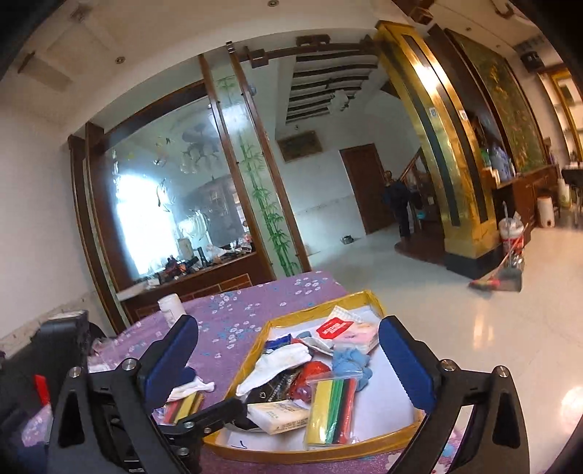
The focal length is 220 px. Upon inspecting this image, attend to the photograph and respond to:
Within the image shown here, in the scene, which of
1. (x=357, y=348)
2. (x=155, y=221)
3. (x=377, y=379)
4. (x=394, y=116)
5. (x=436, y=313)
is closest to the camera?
(x=377, y=379)

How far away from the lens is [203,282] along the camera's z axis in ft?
4.674

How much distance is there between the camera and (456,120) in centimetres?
129.3

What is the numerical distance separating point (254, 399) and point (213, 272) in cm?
127.2

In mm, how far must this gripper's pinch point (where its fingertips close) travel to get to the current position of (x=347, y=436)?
160

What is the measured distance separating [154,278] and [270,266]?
0.878m

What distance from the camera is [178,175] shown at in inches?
60.10

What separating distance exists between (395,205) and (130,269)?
129.70 inches

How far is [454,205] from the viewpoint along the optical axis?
1584mm

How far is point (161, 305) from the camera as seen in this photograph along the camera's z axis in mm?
713

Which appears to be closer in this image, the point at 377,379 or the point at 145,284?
the point at 377,379

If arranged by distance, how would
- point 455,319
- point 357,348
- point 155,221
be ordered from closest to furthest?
1. point 357,348
2. point 455,319
3. point 155,221

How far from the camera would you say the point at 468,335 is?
1.013 m

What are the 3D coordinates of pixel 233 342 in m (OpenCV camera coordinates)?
(-0.133, 0.224, 0.511)

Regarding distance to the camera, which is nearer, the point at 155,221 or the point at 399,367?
the point at 399,367

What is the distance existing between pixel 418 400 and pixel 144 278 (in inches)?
75.74

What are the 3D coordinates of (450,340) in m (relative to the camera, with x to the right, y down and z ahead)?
(1.048, 0.570, 1.071)

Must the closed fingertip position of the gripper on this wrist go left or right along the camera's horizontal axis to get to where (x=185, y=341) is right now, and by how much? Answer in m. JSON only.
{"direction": "left", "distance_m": 0.048}

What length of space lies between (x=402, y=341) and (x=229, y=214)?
1.606 m

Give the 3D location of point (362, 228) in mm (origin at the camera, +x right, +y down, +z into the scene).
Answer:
(1748, -556, 4996)

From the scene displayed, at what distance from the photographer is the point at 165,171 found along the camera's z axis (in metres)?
1.507

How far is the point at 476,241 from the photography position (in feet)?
4.824

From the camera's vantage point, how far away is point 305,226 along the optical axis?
4.877m

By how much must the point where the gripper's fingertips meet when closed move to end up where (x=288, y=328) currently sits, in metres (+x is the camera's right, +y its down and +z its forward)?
(0.002, 0.125, 0.327)

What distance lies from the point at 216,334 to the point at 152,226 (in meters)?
1.398

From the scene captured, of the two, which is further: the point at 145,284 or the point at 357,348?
the point at 145,284

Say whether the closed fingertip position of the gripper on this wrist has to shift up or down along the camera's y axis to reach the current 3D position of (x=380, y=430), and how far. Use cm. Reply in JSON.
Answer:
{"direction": "down", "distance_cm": 14.9}
